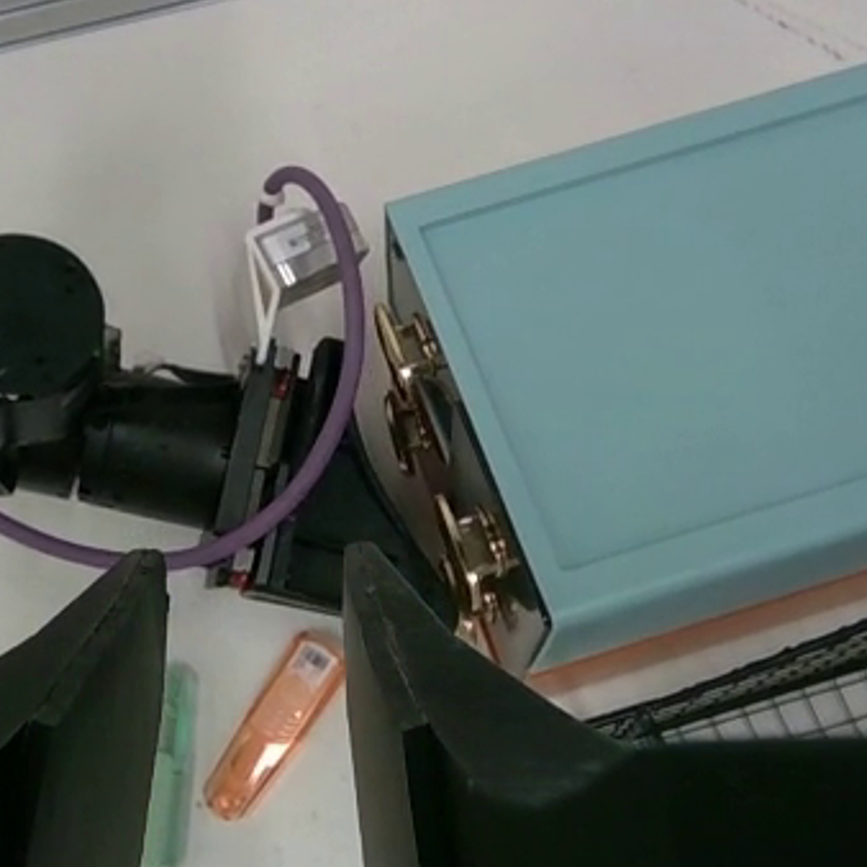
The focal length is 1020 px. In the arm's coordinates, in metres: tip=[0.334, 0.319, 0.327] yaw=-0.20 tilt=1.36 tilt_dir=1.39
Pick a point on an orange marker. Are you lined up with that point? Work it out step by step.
Orange marker: at (311, 673)
Where the gripper would land if lowered vertically: (329, 823)
Gap right in the image ≈ -0.006 m
Gap up in the image ≈ 0.059 m
Image right, in the arm's axes = (cos(yaw), sin(yaw)) = (cos(-0.20), sin(-0.20)) = (0.980, -0.199)
Image up, in the arm's axes = (-sin(yaw), cos(yaw)) = (0.199, 0.980)
Move = gap right × image right + gap up × image up = -0.006 × (0.980, -0.199) + 0.059 × (0.199, 0.980) = (0.006, 0.059) m
Goal = tip + move = (0.334, 0.319) + (0.006, 0.059) = (0.340, 0.378) m
Distance to move = √(0.006² + 0.059²) = 0.059 m
Lined up (within 0.02 m)? 0.059 ≥ 0.02, so no
